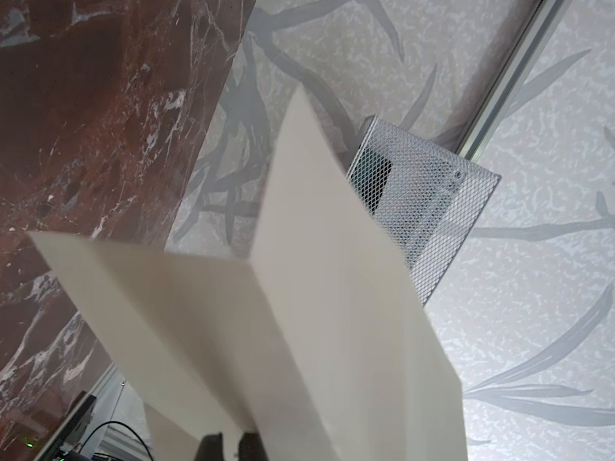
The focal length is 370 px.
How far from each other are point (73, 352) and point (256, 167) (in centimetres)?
39.7

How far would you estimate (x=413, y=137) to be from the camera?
533 mm

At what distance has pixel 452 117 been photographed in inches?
24.87

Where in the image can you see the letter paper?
(277, 325)

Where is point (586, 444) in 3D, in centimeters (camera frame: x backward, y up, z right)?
(-76.7, -36.2, 48.6)

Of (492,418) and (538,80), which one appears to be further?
(492,418)

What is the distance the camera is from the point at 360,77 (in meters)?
0.609

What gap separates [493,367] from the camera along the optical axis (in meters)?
0.728

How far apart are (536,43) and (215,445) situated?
2.179 feet

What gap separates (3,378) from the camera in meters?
0.209

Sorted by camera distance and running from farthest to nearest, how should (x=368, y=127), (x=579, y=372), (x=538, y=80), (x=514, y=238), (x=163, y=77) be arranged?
1. (x=579, y=372)
2. (x=514, y=238)
3. (x=538, y=80)
4. (x=368, y=127)
5. (x=163, y=77)

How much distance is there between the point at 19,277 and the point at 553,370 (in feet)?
2.707

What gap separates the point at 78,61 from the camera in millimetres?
168

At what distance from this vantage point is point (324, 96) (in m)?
0.611

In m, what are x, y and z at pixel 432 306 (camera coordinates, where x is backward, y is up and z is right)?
(-0.699, -0.125, 0.209)

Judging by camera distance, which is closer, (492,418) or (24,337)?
(24,337)

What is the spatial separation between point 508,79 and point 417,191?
187mm

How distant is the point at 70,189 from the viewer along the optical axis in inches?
8.09
